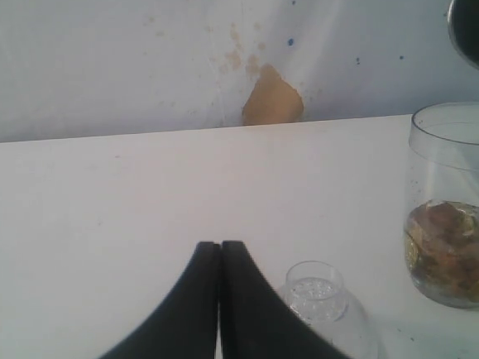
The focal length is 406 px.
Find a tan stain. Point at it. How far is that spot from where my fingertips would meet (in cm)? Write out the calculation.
Where the fingertips would meet: at (218, 263), depth ≈ 12.0 cm
Tan stain: at (272, 99), depth ≈ 69.4 cm
Ahead = object depth − fingertip depth = 69.4 − 12.0 = 57.4 cm
Right of the fingertips ≈ 10.0 cm
Down from the fingertips ≈ -12.7 cm
Straight-line distance = √(ahead² + right² + down²) = √(57.4² + 10.0² + (-12.7)²) = 59.6 cm
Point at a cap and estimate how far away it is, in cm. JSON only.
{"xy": [324, 301], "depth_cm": 29.1}
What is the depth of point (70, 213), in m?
0.511
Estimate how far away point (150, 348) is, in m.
0.066
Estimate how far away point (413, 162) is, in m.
0.310
